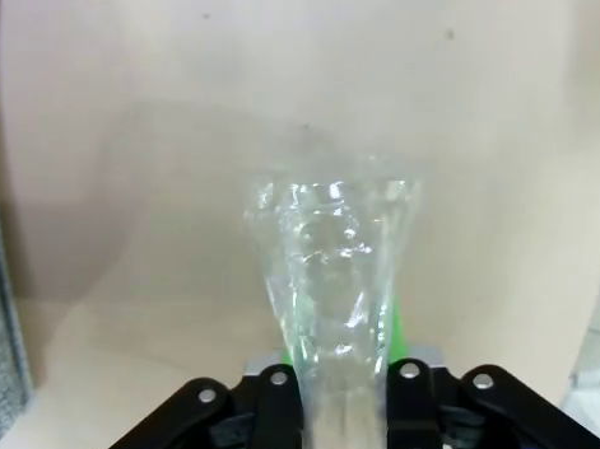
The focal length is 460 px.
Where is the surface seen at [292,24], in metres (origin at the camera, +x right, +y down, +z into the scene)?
(-0.003, -0.068, 0.149)

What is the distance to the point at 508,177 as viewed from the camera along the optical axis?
16.8 cm

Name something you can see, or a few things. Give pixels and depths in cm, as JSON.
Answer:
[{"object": "bottle", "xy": [331, 269], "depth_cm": 13.2}]

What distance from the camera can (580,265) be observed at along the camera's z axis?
0.182 m

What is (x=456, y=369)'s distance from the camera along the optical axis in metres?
0.195

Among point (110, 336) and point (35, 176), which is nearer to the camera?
point (35, 176)

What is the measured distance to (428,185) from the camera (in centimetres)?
16.7

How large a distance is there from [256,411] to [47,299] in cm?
12.6

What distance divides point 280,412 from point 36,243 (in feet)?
0.427

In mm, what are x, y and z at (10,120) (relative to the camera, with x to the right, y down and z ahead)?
(-113, -39, 153)

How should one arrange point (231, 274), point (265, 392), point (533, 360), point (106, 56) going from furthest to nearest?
point (533, 360), point (231, 274), point (106, 56), point (265, 392)

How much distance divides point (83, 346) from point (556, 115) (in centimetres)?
21.9

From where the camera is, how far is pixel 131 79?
15.2 centimetres

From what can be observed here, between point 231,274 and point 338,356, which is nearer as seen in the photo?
point 338,356

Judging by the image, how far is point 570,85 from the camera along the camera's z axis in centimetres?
15.7

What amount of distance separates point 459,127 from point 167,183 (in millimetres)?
108

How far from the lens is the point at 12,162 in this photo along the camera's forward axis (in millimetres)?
158

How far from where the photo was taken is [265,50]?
0.151 m
